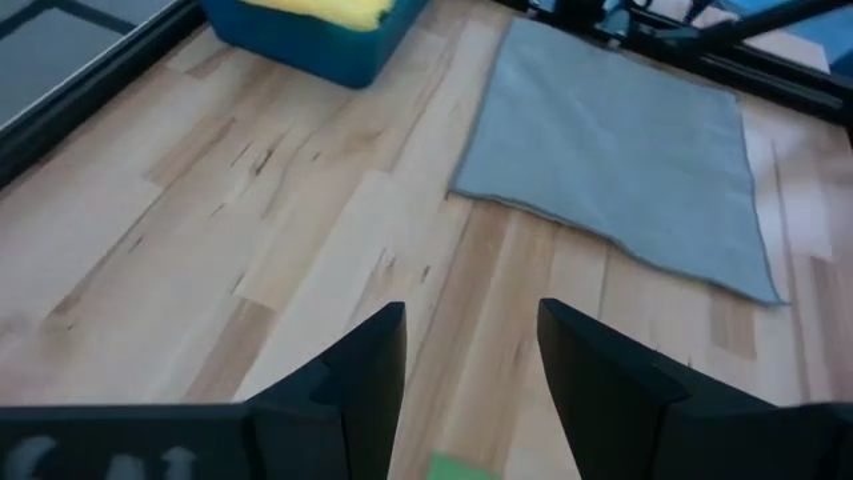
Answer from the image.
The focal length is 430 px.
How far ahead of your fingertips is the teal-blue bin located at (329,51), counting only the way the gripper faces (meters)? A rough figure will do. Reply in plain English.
Measured along the approach axis, the fingertips are short of the teal-blue bin located at (329,51) by 0.33 m.
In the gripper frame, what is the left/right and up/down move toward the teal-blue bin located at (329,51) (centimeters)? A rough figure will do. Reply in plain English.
In the gripper frame, pointing the fingers straight at the teal-blue bin located at (329,51) calls for a shift of 10 cm to the left and 9 cm up.
